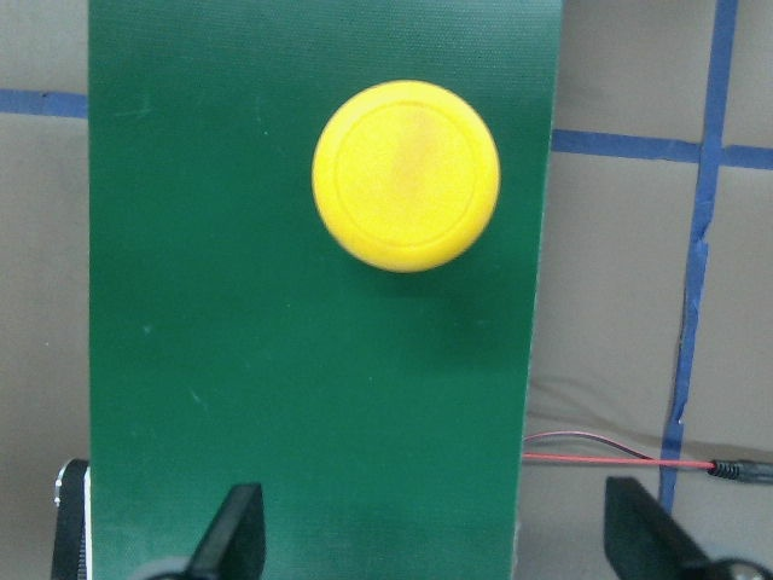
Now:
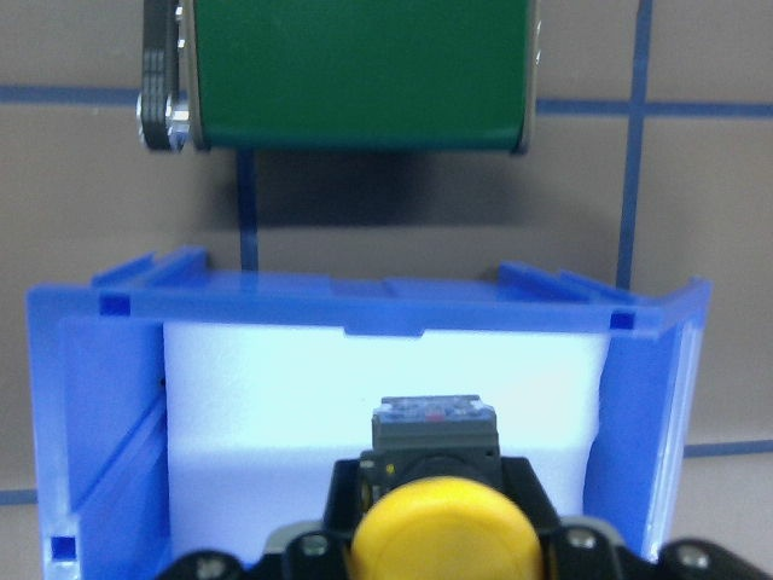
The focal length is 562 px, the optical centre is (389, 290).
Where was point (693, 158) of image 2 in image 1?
out of view
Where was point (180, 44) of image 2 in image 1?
out of view
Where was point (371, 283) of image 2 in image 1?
out of view
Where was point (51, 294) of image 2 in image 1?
out of view
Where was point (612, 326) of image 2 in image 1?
out of view
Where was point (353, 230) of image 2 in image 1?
out of view
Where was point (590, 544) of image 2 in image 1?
on the gripper
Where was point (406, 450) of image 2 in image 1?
moved
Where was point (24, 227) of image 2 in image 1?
out of view
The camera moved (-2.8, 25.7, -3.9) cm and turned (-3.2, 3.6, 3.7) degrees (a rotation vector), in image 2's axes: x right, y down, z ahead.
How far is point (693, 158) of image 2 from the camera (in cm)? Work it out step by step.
Match in image 1: out of view, so can't triangulate
Estimated depth ≈ 35.8 cm
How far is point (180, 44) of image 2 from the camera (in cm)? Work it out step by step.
Match in image 1: out of view, so can't triangulate
Estimated depth ≈ 25.2 cm
